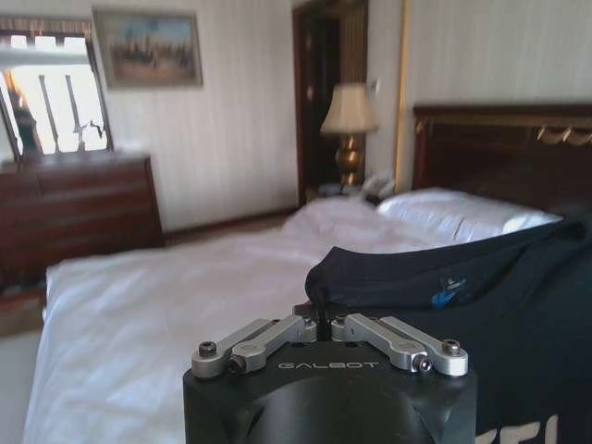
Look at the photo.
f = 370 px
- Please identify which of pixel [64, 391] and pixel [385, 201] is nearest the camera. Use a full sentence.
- Of pixel [385, 201] and pixel [64, 391], the one nearer the lens is pixel [64, 391].
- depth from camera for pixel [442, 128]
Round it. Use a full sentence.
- The z-distance from the camera to pixel [442, 128] is 7 feet.
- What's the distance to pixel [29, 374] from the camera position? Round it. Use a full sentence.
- From where the picture was taken, pixel [29, 374] is about 4 feet away.
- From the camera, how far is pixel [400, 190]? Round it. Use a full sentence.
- The camera is separated from pixel [400, 190] by 9 feet.
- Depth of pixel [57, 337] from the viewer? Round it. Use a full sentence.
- In this image, the depth of pixel [57, 337] is roughly 4 feet.
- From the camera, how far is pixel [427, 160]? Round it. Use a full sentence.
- Along the camera's viewing axis, pixel [427, 160] is 8 feet out.
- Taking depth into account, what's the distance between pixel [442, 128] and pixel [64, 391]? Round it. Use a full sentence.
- As the crow flies, pixel [442, 128] to pixel [64, 391] is 7 feet.
